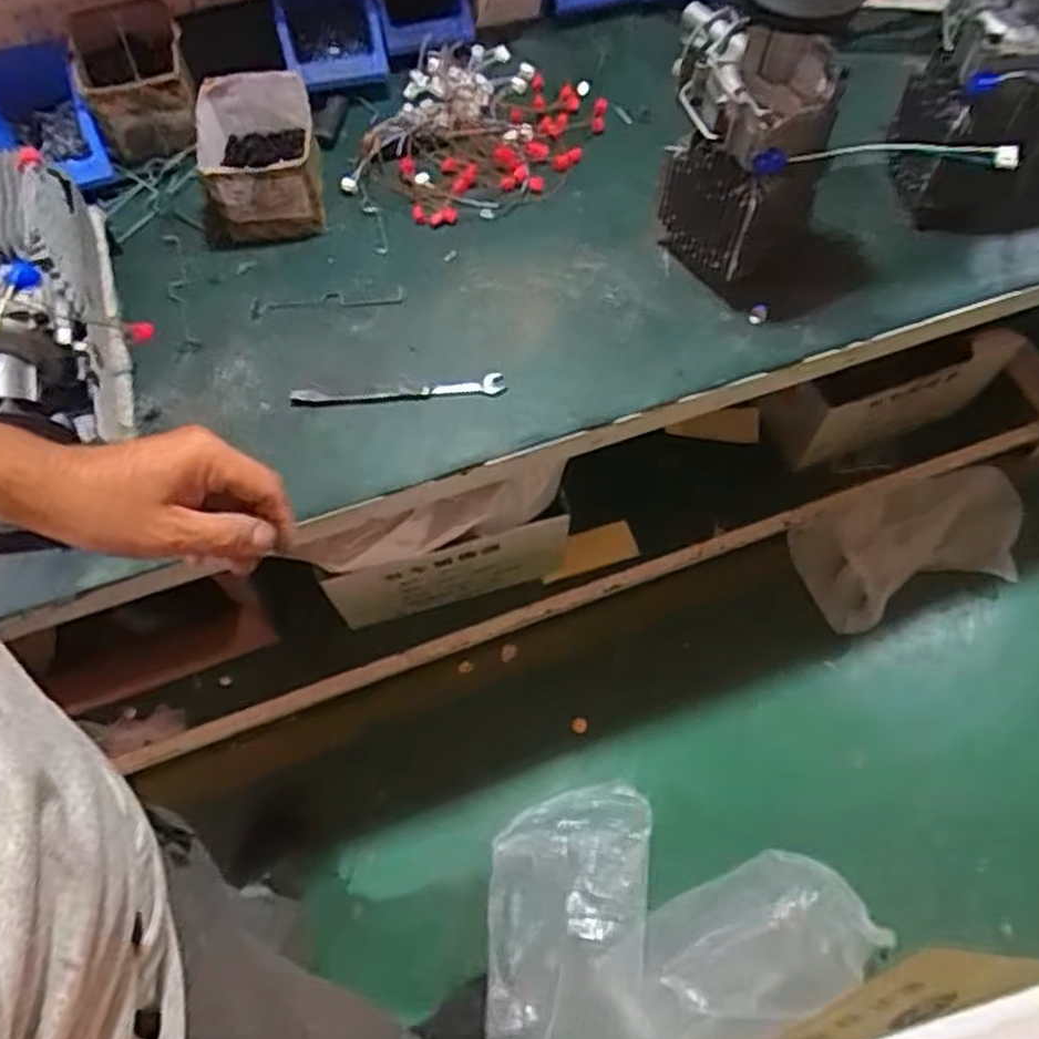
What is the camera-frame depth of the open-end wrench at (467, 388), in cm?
79.8
